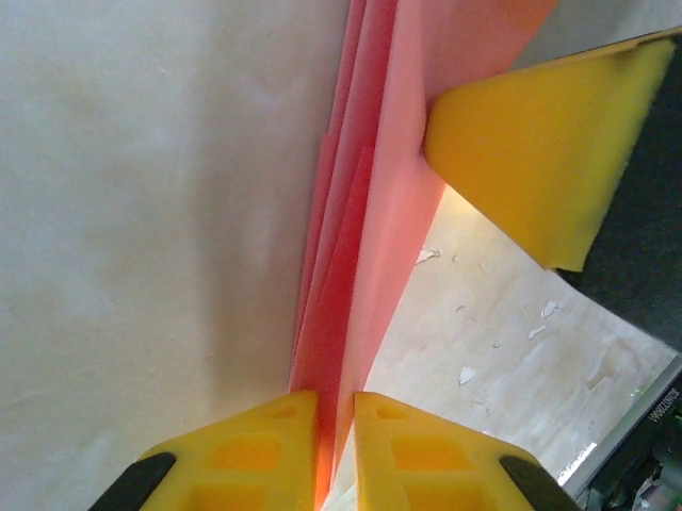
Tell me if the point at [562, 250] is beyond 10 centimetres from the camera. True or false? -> False
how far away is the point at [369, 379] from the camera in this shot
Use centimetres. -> 10.7 centimetres
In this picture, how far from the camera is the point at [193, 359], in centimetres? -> 7.6 centimetres
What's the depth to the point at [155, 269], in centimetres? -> 6.7 centimetres
